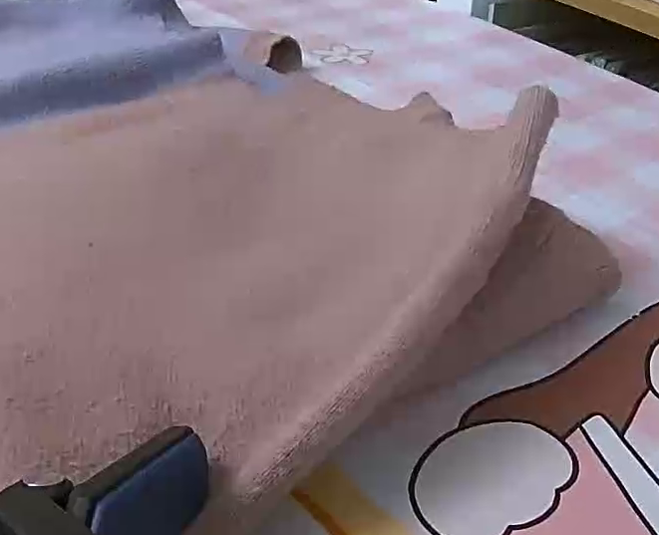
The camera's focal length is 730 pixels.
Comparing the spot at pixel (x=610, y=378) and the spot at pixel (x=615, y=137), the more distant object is the spot at pixel (x=615, y=137).
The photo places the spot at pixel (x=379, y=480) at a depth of 17.2 centimetres.
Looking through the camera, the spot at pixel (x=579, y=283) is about 22.3 centimetres away.
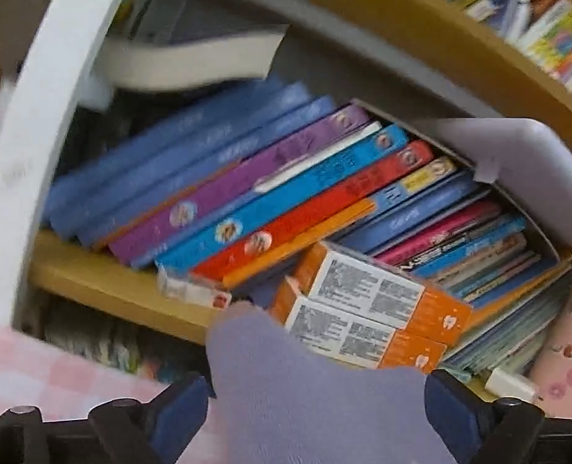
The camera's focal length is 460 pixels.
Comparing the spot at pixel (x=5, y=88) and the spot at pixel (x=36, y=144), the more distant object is the spot at pixel (x=5, y=88).
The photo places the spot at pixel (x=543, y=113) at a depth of 37.8 centimetres.
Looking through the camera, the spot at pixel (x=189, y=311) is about 33.1 centimetres away.
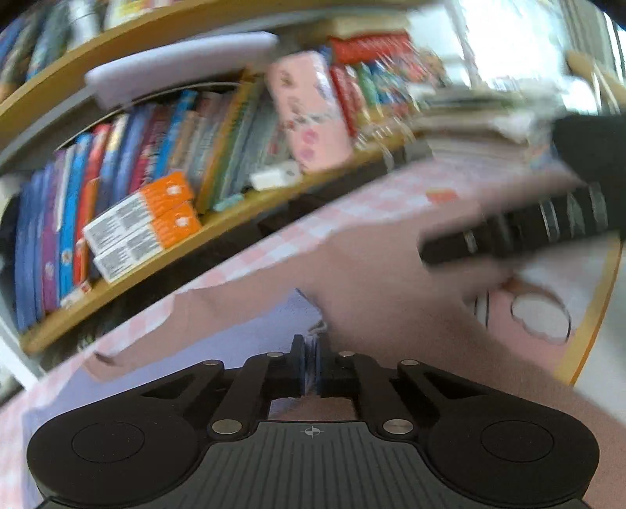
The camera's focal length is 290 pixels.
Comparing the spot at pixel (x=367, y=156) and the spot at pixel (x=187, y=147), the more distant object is the spot at pixel (x=367, y=156).
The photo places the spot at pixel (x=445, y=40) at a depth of 40.5 centimetres.
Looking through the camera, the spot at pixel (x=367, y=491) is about 4.1 centimetres away.
